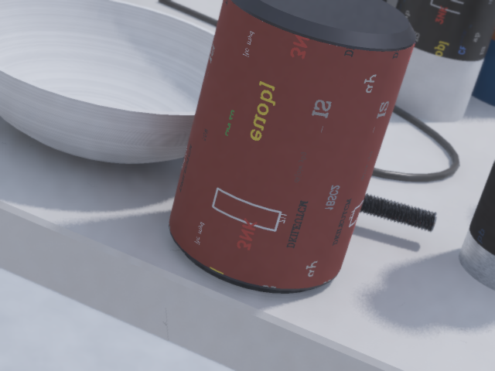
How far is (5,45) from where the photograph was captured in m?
0.54

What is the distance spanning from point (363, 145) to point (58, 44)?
0.703 feet

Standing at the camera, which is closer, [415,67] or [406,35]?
[406,35]

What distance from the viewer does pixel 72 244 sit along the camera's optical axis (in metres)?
0.43

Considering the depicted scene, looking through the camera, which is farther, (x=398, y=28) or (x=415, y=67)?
(x=415, y=67)

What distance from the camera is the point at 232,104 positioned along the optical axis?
0.40 meters

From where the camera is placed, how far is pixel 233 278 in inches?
16.59

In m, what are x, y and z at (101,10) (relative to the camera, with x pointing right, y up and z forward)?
(-0.076, 0.091, 0.568)

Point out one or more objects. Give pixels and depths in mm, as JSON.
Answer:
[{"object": "bowl", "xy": [101, 70], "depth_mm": 564}]

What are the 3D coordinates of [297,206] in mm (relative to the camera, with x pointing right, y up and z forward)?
(19, -8, 407)

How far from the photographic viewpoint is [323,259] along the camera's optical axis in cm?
42.6

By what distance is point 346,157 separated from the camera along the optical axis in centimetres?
40.4

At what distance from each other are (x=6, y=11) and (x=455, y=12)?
25.4 cm

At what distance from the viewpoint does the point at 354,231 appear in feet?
1.63

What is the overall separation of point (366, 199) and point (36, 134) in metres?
0.15

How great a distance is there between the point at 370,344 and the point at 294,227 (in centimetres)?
5.3

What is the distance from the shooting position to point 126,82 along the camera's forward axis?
563 millimetres

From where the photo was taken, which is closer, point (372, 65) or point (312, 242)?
point (372, 65)
